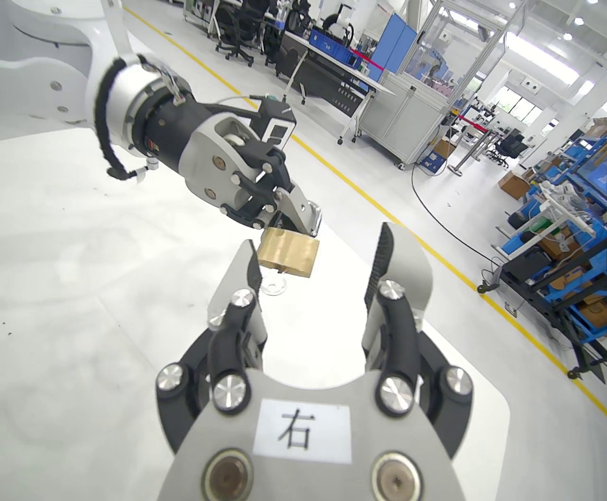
How far from the camera would you say the point at (85, 277) is?
=> 1 foot
I'm trying to figure out if the small silver key at pixel (276, 285) or the padlock at pixel (288, 256) is closer to the camera. Which?
=> the padlock
distance from camera to the point at (515, 13)?
=> 6 feet
Distance of the point at (358, 217) from the lens?
=> 7 feet
Need the farther of the point at (442, 250) and the point at (480, 295) from the camera.
=> the point at (442, 250)
Compute the depth of the point at (236, 51) in camera coordinates.
=> 12 feet
what is distance of the point at (450, 64) to the camera
=> 9 feet
How far off is the padlock at pixel (288, 256) from the point at (442, 250)?
=> 8 feet
